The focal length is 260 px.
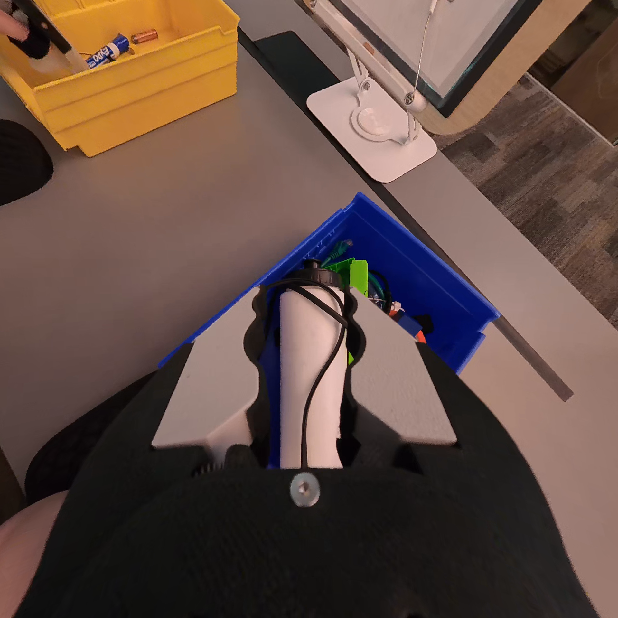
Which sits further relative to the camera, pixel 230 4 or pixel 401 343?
pixel 230 4

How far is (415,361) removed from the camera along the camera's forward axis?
8.5 centimetres

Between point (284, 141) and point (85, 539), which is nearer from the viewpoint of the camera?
point (85, 539)

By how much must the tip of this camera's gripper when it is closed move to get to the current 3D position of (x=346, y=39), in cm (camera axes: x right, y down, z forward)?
(4.9, -33.0, 17.7)

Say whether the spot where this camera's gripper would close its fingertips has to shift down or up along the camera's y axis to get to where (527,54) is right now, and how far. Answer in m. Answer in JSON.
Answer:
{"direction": "up", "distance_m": 0.232}

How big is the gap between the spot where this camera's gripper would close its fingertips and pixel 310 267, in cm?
13.5

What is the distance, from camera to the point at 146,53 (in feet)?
1.05

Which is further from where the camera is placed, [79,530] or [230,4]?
[230,4]

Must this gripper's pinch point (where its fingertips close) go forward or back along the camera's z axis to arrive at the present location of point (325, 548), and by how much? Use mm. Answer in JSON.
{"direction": "back", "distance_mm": 110}

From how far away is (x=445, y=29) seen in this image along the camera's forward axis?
0.907 ft

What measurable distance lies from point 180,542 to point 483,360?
437mm

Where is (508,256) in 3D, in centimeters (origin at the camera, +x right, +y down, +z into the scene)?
(34.0, -9.0, 44.2)

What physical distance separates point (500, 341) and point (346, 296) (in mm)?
385

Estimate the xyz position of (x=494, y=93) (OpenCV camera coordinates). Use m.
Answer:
(0.197, -0.229, 0.275)

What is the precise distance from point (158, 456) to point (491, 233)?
1.814 ft

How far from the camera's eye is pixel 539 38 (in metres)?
0.24

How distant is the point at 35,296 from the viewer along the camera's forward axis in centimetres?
31.6

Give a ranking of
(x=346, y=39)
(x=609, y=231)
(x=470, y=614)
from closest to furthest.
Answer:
(x=470, y=614) < (x=346, y=39) < (x=609, y=231)

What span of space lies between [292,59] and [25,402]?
0.69m

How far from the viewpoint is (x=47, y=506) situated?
0.769 feet

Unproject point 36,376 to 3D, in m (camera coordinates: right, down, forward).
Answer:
(-0.307, 0.076, 0.292)

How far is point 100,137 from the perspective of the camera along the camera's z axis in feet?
1.20

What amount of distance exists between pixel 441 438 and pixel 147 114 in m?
0.53

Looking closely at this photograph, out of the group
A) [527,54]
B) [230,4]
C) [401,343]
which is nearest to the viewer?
[401,343]

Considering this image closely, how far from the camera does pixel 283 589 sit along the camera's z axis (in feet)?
0.13

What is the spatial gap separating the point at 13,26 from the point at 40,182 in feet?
0.55

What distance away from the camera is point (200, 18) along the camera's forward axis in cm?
41.0
